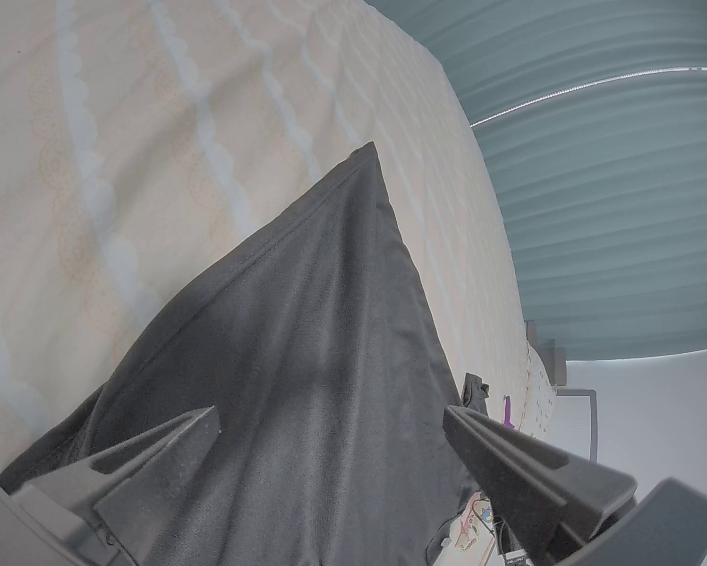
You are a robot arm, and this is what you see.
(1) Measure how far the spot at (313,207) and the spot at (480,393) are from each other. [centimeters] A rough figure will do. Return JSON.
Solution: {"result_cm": 44}
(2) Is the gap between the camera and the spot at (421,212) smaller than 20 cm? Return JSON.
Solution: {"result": false}
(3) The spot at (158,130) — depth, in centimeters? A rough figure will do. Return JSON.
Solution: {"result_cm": 10}
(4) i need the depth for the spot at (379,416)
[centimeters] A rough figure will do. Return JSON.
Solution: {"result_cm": 20}
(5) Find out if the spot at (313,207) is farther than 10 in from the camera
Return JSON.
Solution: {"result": false}
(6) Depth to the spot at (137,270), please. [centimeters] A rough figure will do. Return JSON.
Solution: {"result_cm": 9}
